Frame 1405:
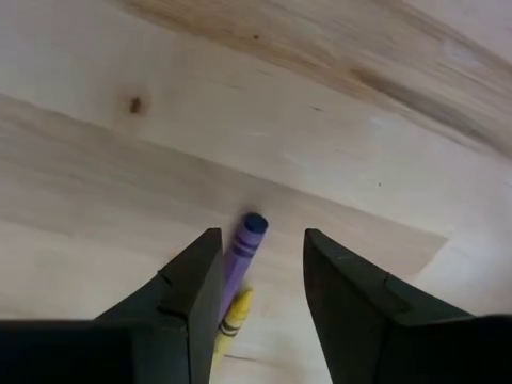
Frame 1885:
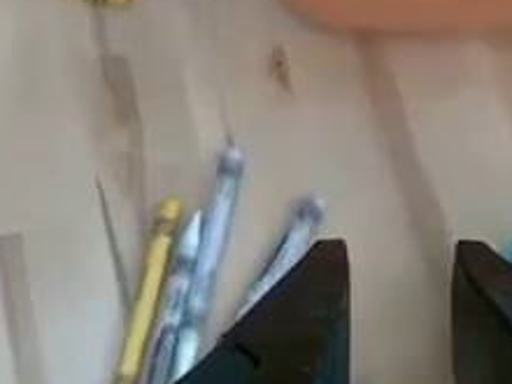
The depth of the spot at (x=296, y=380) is 6.7 centimeters.
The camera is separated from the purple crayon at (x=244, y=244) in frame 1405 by 12.1 centimeters.
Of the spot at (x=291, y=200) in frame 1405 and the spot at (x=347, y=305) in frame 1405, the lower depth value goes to the spot at (x=347, y=305) in frame 1405.
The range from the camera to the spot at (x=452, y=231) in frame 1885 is 31.0 centimeters.
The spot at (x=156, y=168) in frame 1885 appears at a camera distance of 31.7 centimeters.
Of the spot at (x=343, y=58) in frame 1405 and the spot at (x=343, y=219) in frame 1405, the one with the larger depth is the spot at (x=343, y=219) in frame 1405.
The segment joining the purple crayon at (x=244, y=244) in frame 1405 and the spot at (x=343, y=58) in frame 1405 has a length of 6.6 centimeters.
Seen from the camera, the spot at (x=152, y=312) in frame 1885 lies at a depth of 30.1 centimeters.
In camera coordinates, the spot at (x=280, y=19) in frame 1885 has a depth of 33.0 centimeters.
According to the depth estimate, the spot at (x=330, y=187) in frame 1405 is 11.7 centimeters from the camera.
